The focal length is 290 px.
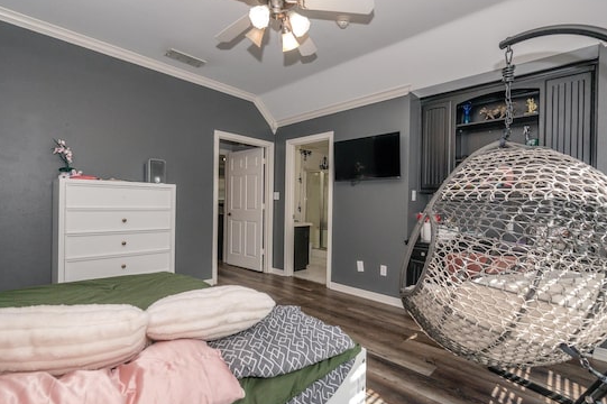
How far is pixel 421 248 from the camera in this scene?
308cm

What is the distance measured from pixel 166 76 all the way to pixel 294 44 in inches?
84.1

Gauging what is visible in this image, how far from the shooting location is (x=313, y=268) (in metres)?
5.18

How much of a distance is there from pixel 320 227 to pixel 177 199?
3.76 meters

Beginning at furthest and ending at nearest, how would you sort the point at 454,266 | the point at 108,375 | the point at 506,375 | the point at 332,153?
the point at 332,153
the point at 506,375
the point at 454,266
the point at 108,375

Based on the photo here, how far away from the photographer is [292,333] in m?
1.05

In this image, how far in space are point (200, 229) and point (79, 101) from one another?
6.15 ft

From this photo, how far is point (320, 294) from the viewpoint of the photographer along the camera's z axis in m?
3.70

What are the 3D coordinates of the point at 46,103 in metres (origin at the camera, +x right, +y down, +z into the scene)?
(-2.44, -0.93, 2.71)

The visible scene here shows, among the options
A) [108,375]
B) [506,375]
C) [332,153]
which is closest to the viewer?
[108,375]

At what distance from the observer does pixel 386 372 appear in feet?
6.60

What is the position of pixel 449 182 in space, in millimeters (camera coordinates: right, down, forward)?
(697, -93, 1378)

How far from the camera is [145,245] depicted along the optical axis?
2903mm

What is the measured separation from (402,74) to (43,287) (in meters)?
3.56

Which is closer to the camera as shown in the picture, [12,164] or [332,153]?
[12,164]

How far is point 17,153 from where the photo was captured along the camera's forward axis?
256cm

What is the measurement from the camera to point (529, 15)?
2.25 metres

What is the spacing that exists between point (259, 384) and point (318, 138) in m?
3.66

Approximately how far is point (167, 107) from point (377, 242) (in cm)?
307

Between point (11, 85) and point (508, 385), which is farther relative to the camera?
point (11, 85)

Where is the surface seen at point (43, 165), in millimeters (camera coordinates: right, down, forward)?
(-2450, -341, 2680)

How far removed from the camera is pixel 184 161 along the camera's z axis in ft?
11.9

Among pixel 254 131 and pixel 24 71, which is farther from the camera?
pixel 254 131
